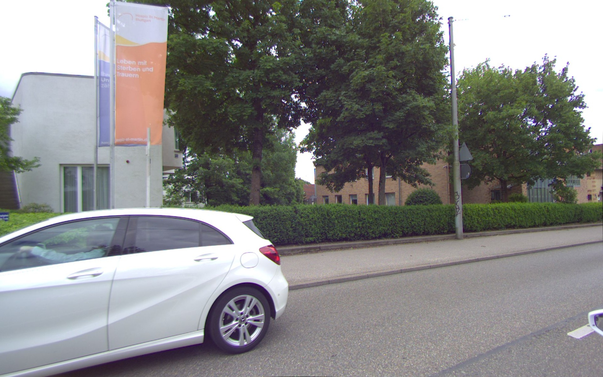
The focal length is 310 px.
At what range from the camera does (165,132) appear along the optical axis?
19.2 meters

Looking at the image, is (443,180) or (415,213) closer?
(415,213)

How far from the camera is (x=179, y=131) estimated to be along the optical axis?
14.5 meters

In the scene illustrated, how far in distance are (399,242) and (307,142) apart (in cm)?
1149

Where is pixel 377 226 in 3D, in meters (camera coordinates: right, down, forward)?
(2.71, 1.25, 11.33)

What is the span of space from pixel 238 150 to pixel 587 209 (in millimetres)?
23524

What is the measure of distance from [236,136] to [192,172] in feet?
49.5

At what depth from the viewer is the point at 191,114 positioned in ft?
44.0

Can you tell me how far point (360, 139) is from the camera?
11.5 meters

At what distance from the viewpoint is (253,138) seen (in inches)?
541

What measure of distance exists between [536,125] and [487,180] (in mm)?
5030

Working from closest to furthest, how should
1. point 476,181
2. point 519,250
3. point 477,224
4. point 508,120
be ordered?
1. point 519,250
2. point 477,224
3. point 508,120
4. point 476,181

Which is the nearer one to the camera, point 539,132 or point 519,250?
point 519,250

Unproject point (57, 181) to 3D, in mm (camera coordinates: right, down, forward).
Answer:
(-11930, -437, 14980)

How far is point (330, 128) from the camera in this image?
43.7ft

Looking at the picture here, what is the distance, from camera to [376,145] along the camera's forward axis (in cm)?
1214

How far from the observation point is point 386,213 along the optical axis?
1157 cm

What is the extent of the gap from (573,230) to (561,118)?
22.4 ft

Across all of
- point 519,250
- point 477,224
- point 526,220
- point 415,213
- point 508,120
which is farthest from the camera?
point 508,120

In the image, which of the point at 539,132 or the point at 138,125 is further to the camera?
the point at 539,132

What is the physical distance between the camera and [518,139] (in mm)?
18997

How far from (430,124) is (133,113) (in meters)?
10.7

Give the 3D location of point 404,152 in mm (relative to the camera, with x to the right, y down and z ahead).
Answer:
(3985, -1441, 12268)
